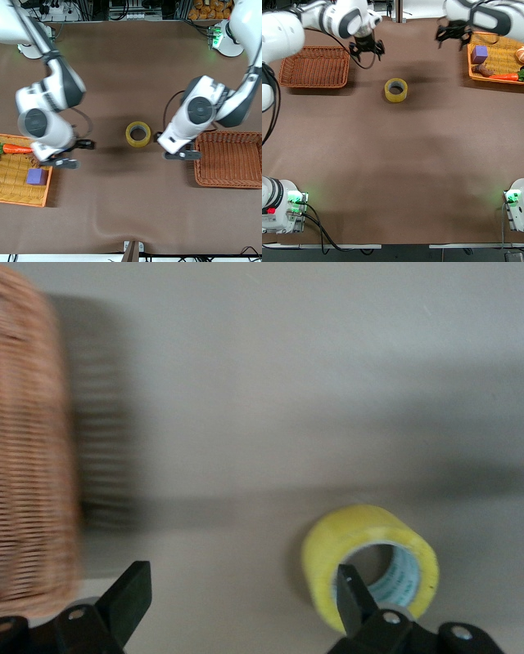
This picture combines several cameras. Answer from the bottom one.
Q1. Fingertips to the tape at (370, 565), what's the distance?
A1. The distance from the fingertips to the tape at (370, 565) is 19.3 centimetres.

